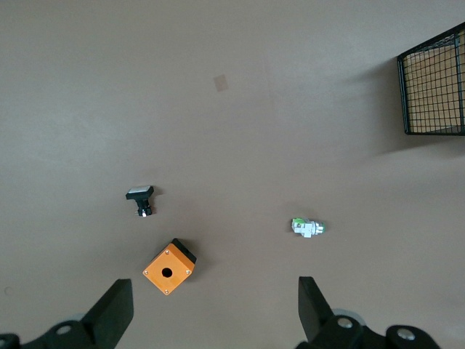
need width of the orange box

94 mm

